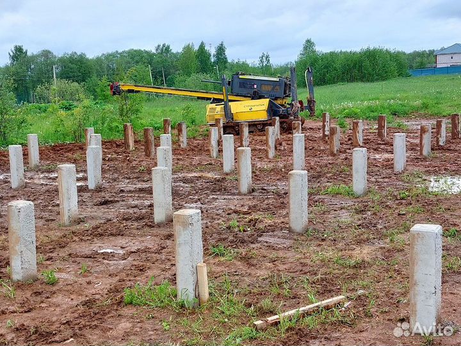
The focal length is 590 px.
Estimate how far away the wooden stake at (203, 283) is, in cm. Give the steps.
Opposite edges: (201, 262), (203, 303)
Actual size ≈ 35.0 cm
Size in the image = sqrt((203 - 201)^2 + (303 - 262)^2) = 41 px
Distance = focal length * actual size / size in the image = 590 * 35.0 / 41 = 503.7 cm
